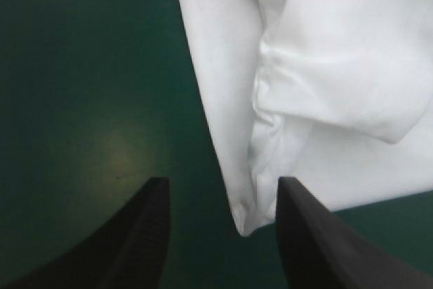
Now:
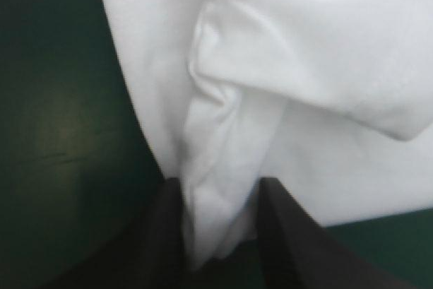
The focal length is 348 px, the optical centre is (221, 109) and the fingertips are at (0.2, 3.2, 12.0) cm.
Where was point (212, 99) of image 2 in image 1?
[267, 122]
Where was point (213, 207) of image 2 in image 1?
[268, 187]
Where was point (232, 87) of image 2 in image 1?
[278, 116]
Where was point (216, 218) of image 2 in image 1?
[270, 194]
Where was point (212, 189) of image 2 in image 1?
[268, 176]
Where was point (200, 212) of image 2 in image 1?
[261, 189]
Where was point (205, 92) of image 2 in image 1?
[262, 119]
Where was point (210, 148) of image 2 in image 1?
[267, 150]
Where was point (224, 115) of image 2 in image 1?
[274, 131]
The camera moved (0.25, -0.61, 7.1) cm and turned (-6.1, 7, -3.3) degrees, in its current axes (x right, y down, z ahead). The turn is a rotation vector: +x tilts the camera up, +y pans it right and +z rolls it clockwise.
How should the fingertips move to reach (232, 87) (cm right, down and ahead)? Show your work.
Same point in image 1: (278, 116)
Lens distortion: small
Without the rotation = (278, 116) rotated by (6.1, -7, 3.3) degrees = (236, 81)
Shift in y = 81 - 87 = -6 px, too small to triangulate
Depth by eye ≈ 10.3 cm
Right of the camera = (x - centre x) · depth / focal length = (232 - 221) · 10.3 / 348 = 0.3 cm
Down from the camera = (y - centre y) · depth / focal length = (87 - 109) · 10.3 / 348 = -0.7 cm
Offset = (right, down, depth) - fingertips = (0.3, -0.7, 10.3) - (0.2, 3.2, 12.0) = (0.1, -3.9, -1.7) cm
Between the fingers? no
